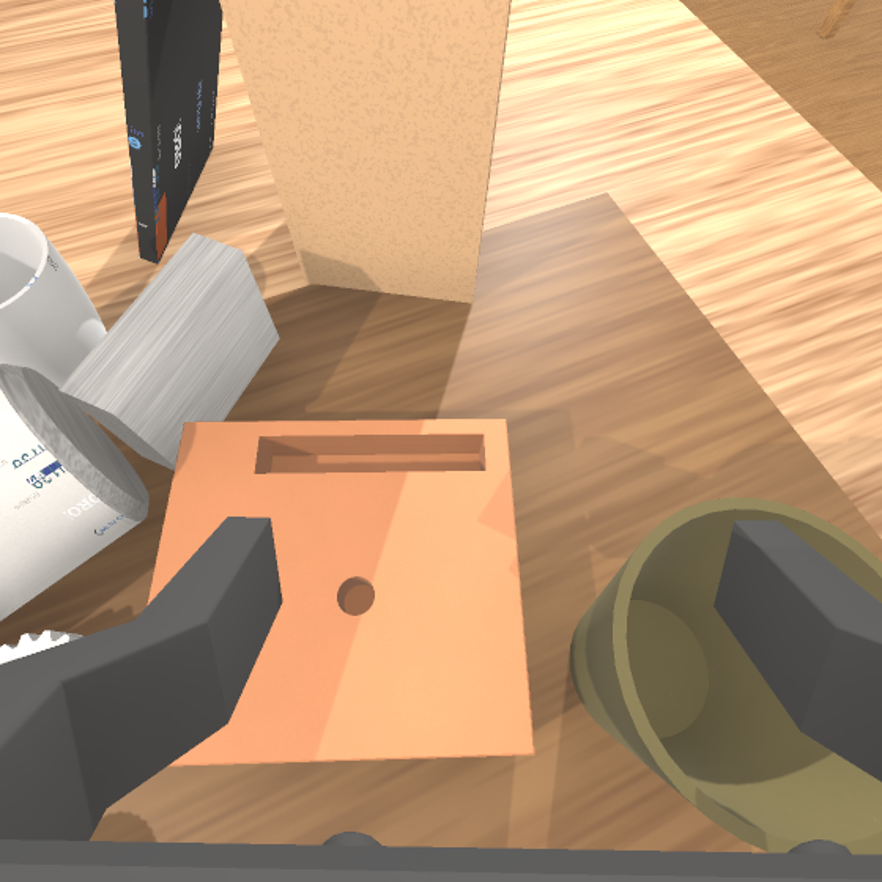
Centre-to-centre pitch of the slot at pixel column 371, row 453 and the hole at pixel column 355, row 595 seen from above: 4.8 cm
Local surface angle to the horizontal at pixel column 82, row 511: 69 degrees
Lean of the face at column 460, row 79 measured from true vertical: 0 degrees
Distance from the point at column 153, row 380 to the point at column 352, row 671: 11.3 cm
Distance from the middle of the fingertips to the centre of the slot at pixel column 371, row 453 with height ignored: 6.1 cm
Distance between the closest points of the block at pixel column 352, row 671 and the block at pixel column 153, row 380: 0.7 cm
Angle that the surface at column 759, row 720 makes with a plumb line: 8 degrees
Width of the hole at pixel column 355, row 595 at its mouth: 1.2 cm
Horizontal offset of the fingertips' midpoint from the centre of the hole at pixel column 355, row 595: 3.6 cm
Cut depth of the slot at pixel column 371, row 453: 1.8 cm
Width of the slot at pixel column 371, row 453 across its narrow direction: 1.4 cm
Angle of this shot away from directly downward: 25 degrees
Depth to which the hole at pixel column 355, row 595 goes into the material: 1.5 cm
